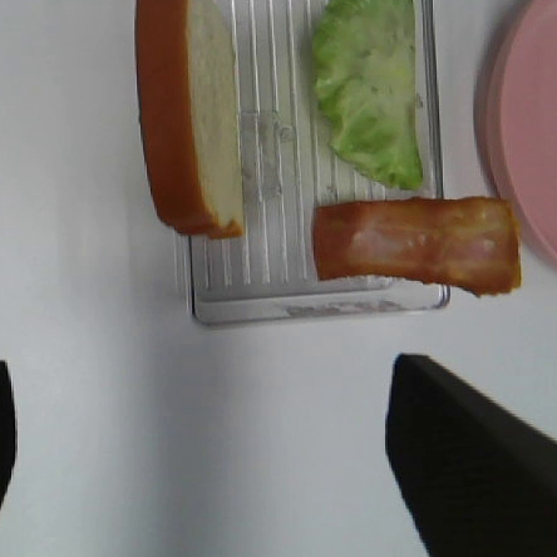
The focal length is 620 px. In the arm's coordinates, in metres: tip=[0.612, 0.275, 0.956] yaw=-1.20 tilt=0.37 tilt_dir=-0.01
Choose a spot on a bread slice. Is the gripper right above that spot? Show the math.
Bread slice: at (183, 43)
Going straight down, the gripper lands at: (134, 284)
Offset right in the picture ≈ 0.009 m
Offset up in the picture ≈ 0.098 m
Picture right, in the arm's axes = (cos(yaw), sin(yaw)) = (cos(-1.20), sin(-1.20)) = (0.362, -0.932)
Picture up, in the arm's axes = (-sin(yaw), cos(yaw)) = (0.932, 0.362)
Move = offset right * picture right + offset up * picture up = 0.009 * (0.362, -0.932) + 0.098 * (0.932, 0.362) = (0.095, 0.027) m
Target = tip + move = (0.612, 0.275) + (0.095, 0.027) = (0.707, 0.302) m
Distance to move = sqrt(0.095^2 + 0.027^2) = 0.099 m
Lined up (within 0.02 m)? 0.099 >= 0.02, so no
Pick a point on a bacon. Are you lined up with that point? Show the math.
Bacon: at (448, 241)
Going straight down, the gripper lands at: (134, 284)
Offset right in the picture ≈ 0.150 m
Offset up in the picture ≈ 0.027 m
Picture right, in the arm's axes = (cos(yaw), sin(yaw)) = (cos(-1.20), sin(-1.20)) = (0.362, -0.932)
Picture up, in the arm's axes = (-sin(yaw), cos(yaw)) = (0.932, 0.362)
Move = offset right * picture right + offset up * picture up = 0.150 * (0.362, -0.932) + 0.027 * (0.932, 0.362) = (0.079, -0.130) m
Target = tip + move = (0.612, 0.275) + (0.079, -0.130) = (0.691, 0.145) m
Distance to move = sqrt(0.079^2 + (-0.130)^2) = 0.152 m
Lined up (within 0.02 m)? 0.152 >= 0.02, so no
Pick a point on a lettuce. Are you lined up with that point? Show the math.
Lettuce: at (365, 89)
Going straight down, the gripper lands at: (134, 284)
Offset right in the picture ≈ 0.110 m
Offset up in the picture ≈ 0.102 m
Picture right, in the arm's axes = (cos(yaw), sin(yaw)) = (cos(-1.20), sin(-1.20)) = (0.362, -0.932)
Picture up, in the arm's axes = (-sin(yaw), cos(yaw)) = (0.932, 0.362)
Move = offset right * picture right + offset up * picture up = 0.110 * (0.362, -0.932) + 0.102 * (0.932, 0.362) = (0.135, -0.066) m
Target = tip + move = (0.612, 0.275) + (0.135, -0.066) = (0.747, 0.209) m
Distance to move = sqrt(0.135^2 + (-0.066)^2) = 0.150 m
Lined up (within 0.02 m)? 0.150 >= 0.02, so no
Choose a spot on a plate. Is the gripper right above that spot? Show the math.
Plate: at (546, 87)
Going straight down, the gripper lands at: (134, 284)
Offset right in the picture ≈ 0.243 m
Offset up in the picture ≈ 0.119 m
Picture right, in the arm's axes = (cos(yaw), sin(yaw)) = (cos(-1.20), sin(-1.20)) = (0.362, -0.932)
Picture up, in the arm's axes = (-sin(yaw), cos(yaw)) = (0.932, 0.362)
Move = offset right * picture right + offset up * picture up = 0.243 * (0.362, -0.932) + 0.119 * (0.932, 0.362) = (0.199, -0.183) m
Target = tip + move = (0.612, 0.275) + (0.199, -0.183) = (0.811, 0.092) m
Distance to move = sqrt(0.199^2 + (-0.183)^2) = 0.270 m
Lined up (within 0.02 m)? 0.270 >= 0.02, so no
